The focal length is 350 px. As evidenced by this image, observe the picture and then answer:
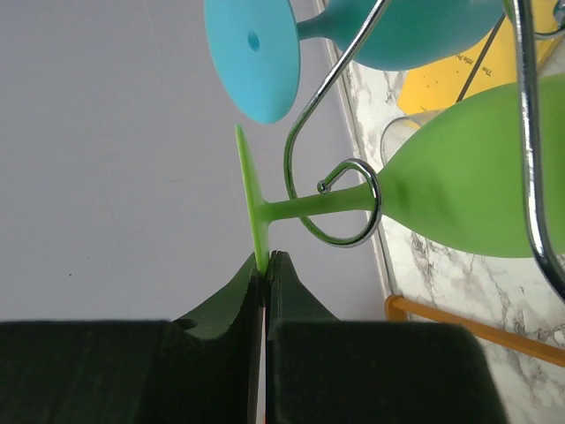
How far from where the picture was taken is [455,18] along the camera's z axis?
0.618 ft

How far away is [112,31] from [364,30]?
0.506m

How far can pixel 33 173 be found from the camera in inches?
17.50

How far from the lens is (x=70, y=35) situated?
1.528 ft

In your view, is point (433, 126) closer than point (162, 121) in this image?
Yes

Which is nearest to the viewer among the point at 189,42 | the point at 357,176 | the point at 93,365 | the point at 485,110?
the point at 93,365

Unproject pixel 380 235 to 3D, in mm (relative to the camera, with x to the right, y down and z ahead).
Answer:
(176, 35, 646)

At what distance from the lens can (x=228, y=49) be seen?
17.6 cm

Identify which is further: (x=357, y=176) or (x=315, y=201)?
(x=357, y=176)

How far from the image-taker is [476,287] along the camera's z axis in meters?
0.488

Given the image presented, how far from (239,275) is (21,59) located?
51.2 centimetres

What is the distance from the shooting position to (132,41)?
0.500 metres

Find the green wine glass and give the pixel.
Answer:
[468, 190]

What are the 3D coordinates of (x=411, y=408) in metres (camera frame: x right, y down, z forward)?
(0.011, 0.016, 0.029)

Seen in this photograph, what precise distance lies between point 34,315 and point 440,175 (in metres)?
0.513

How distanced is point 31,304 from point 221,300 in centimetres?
47.6

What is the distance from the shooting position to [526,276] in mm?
419

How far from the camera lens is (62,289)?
45.5 cm
